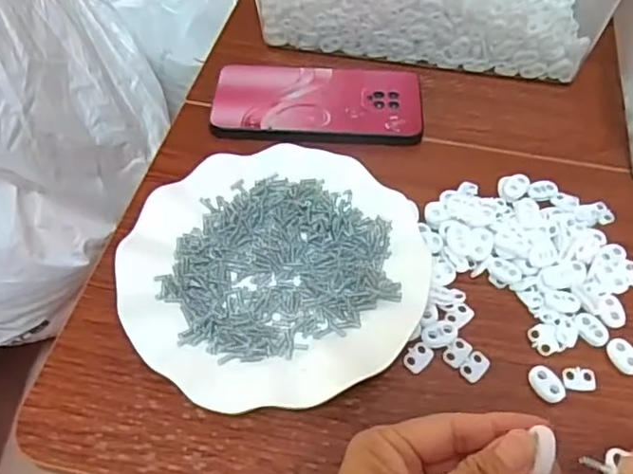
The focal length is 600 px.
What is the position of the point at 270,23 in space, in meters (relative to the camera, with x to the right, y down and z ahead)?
(-0.039, -0.182, 0.512)

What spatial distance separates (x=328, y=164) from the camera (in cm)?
42.1

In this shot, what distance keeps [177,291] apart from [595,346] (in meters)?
0.255

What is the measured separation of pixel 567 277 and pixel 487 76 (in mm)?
216

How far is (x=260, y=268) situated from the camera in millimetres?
386

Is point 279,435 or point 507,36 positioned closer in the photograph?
point 279,435

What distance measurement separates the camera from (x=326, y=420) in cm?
33.8

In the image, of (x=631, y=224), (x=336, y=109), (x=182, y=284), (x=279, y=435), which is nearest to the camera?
(x=279, y=435)

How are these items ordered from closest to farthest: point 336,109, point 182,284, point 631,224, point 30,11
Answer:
point 182,284 → point 631,224 → point 336,109 → point 30,11

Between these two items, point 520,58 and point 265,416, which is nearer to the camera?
point 265,416

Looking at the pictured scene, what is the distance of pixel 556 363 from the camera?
1.148ft

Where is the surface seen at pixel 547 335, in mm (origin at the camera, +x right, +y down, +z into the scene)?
(141, 60, 360)

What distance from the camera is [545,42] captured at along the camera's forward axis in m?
0.476

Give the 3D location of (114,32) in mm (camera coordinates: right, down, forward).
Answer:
(-248, -251, 747)

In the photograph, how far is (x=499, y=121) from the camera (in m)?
0.487

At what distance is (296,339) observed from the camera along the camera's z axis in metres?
0.357

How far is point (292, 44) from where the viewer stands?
1.729 ft

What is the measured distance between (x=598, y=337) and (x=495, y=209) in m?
0.107

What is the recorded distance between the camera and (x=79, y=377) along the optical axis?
13.60 inches

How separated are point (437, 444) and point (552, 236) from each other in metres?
0.186

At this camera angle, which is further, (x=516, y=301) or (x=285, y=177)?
(x=285, y=177)

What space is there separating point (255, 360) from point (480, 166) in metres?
0.232

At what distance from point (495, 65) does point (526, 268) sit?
0.663 feet
